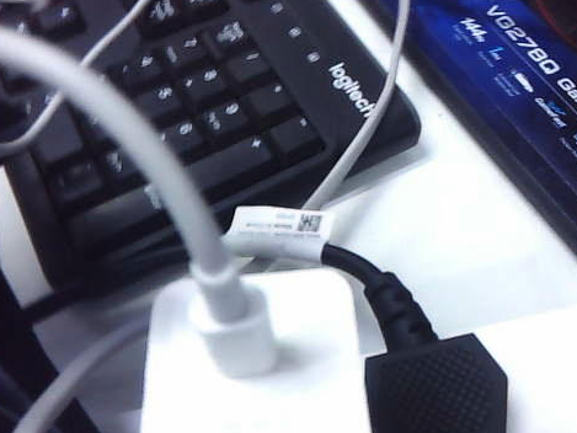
estimated depth of the point at x=316, y=180 = 0.212 metres
the point at x=166, y=359 distance to camera = 0.091 metres
farther one between the point at x=251, y=267 and the point at x=567, y=92 = the point at x=567, y=92
farthest of the point at x=191, y=369 and the point at x=132, y=41 = the point at x=132, y=41
